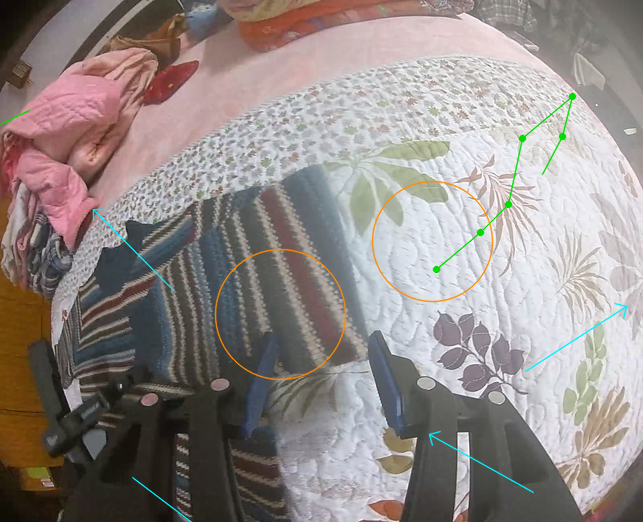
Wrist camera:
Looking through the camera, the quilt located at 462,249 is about 176mm away.
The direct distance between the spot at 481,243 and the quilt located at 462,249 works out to 19mm.
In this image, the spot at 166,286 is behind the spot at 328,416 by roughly 67mm.
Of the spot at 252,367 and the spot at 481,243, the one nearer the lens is the spot at 252,367.
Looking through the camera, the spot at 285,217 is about 217mm away.
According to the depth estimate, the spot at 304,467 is 168mm from the camera.
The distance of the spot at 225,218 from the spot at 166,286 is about 108mm.
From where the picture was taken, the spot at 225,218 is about 235mm away.
